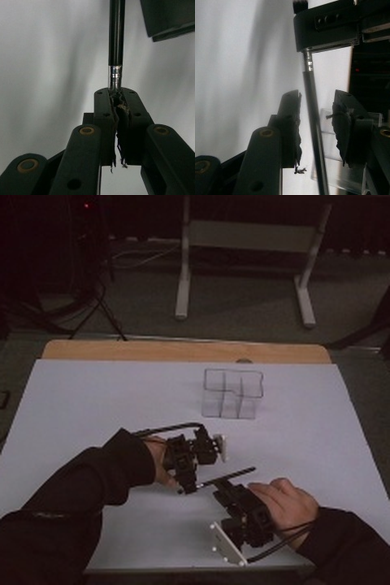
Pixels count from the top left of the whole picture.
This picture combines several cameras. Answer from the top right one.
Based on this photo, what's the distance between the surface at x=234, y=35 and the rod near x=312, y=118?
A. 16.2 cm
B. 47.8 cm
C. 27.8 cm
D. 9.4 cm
D
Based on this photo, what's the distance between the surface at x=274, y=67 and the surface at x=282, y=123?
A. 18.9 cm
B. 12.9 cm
B
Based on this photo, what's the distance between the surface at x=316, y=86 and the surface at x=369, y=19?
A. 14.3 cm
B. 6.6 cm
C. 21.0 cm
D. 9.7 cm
C
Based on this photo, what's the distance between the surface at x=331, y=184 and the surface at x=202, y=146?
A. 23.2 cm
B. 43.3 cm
A
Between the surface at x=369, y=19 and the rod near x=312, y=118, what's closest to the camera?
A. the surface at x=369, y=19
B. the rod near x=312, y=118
A
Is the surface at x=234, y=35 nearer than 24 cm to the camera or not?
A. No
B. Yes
B
